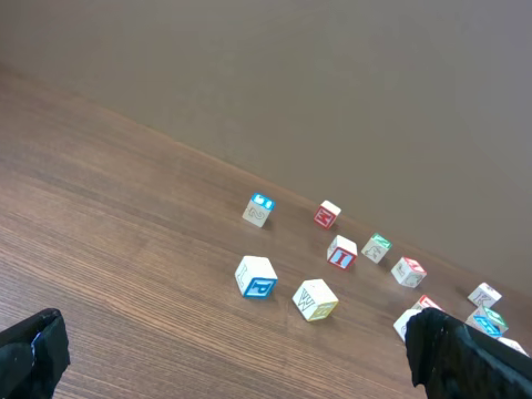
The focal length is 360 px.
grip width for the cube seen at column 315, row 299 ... 4 cm
